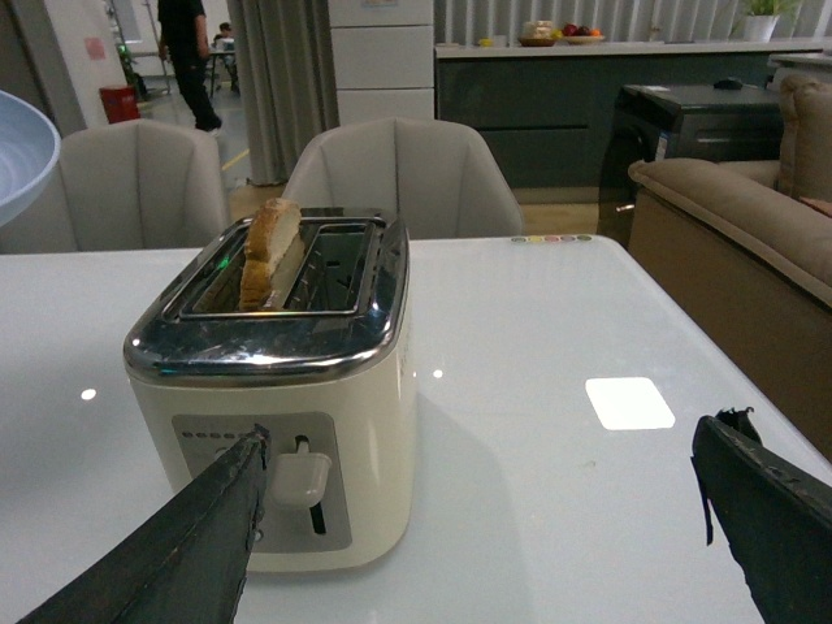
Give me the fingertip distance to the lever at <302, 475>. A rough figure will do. 17cm.
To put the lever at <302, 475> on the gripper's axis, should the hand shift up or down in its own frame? Down.
